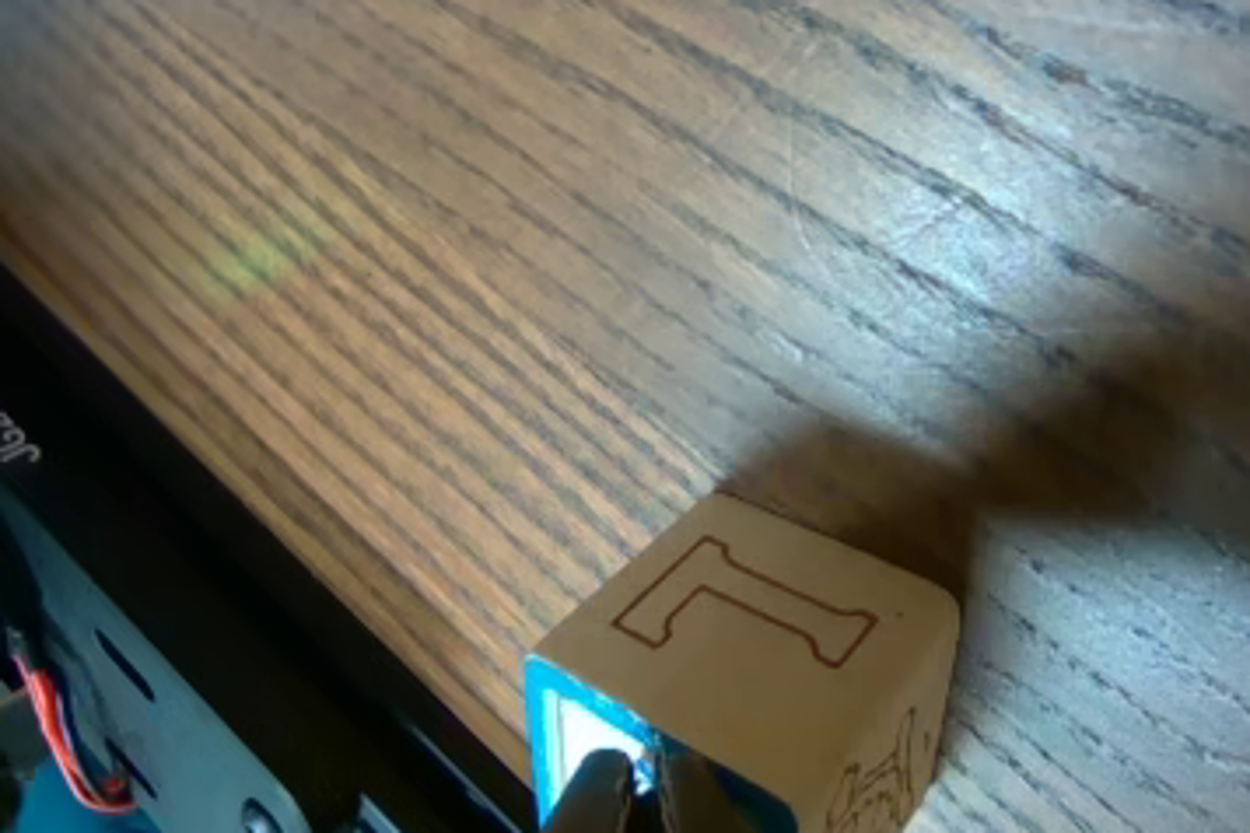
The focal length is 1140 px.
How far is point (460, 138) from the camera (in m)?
0.12
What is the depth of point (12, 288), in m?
0.22
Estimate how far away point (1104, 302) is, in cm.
8.6
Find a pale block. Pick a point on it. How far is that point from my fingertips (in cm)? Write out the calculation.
Where the fingertips would meet: pixel (638, 814), depth ≈ 9.5 cm
Pale block: pixel (765, 645), depth ≈ 10.3 cm
Forward = object depth - fingertip depth = 10.3 - 9.5 = 0.8 cm
Right of the fingertips ≈ 1.1 cm
Down from the fingertips ≈ -1.2 cm
Straight-line distance = √(forward² + right² + down²) = √(0.8² + 1.1² + (-1.2)²) = 1.8 cm
